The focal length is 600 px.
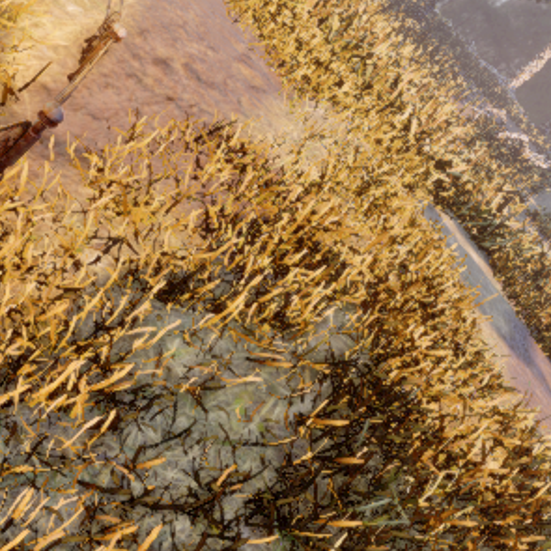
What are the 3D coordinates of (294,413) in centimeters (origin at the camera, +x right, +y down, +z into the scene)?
(13, 99, 452)

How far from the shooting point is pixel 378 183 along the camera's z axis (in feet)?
26.7

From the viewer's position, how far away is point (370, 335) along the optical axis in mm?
5742

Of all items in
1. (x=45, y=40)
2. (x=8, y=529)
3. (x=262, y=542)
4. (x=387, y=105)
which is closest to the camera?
(x=8, y=529)

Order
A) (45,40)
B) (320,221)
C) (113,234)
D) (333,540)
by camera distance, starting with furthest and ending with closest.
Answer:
(320,221)
(45,40)
(113,234)
(333,540)

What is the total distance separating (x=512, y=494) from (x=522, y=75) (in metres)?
59.7

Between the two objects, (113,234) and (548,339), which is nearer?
(113,234)

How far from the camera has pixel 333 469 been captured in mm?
4741

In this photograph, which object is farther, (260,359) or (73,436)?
(260,359)

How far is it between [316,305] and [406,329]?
1.10m

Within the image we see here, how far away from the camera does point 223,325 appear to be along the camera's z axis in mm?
4899

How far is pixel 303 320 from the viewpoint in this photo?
5.15m

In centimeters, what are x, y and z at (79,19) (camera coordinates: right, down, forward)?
(-212, -277, 612)

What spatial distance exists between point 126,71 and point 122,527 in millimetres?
4674

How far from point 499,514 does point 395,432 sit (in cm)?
114

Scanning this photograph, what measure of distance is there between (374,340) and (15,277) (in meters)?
3.40

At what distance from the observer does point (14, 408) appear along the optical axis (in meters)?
3.68

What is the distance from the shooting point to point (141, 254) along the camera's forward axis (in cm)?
495

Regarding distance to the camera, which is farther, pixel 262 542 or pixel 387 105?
pixel 387 105

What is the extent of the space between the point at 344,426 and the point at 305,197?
9.72 feet

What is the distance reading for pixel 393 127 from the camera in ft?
37.7

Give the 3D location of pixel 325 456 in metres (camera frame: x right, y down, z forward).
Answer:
(0.36, 1.29, 4.52)

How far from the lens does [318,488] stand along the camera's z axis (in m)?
4.56
